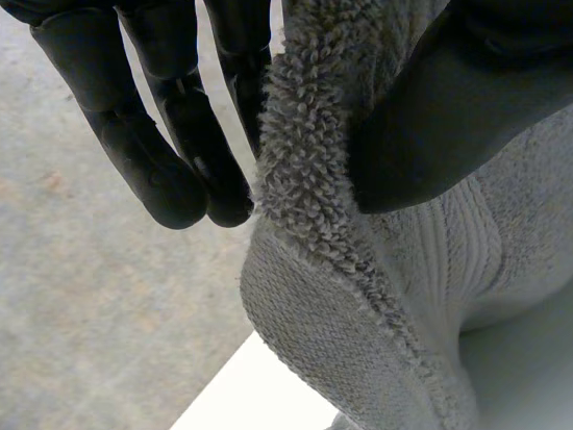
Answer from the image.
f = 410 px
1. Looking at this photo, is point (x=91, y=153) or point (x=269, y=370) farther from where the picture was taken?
When point (x=91, y=153) and point (x=269, y=370) are compared by camera distance, the farther is point (x=91, y=153).
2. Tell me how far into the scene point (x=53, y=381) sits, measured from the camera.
From the lens, point (x=53, y=381) is about 607mm away.
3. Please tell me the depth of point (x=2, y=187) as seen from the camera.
In this image, the depth of point (x=2, y=187) is roughly 611mm.
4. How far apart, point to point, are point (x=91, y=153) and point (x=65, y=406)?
The segment joining point (x=91, y=153) and point (x=65, y=406) has a length of 392mm.
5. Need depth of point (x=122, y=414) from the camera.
The photo places point (x=122, y=414) at a depth of 633mm.
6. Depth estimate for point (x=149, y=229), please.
Measured from the camera, point (x=149, y=229) is 677mm away.
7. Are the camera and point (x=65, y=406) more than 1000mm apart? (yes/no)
No.
